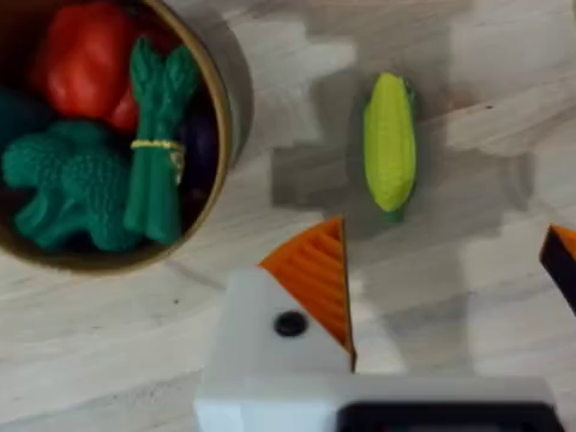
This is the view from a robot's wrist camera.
Would a 1.5 cm slot accommodate the vegetable widthwise? Yes or no? -> no
What's the camera depth reading for the vegetable? Reply in plain English. -> Roughly 27.1 cm.
What is the maximum extent of the vegetable? Reply in plain English. -> About 9.2 cm, I think.
